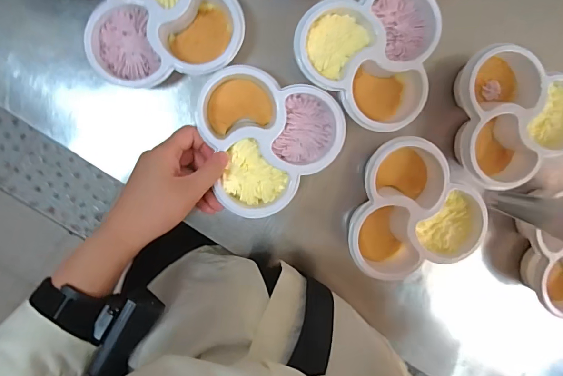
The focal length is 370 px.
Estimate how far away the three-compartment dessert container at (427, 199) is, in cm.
39.2
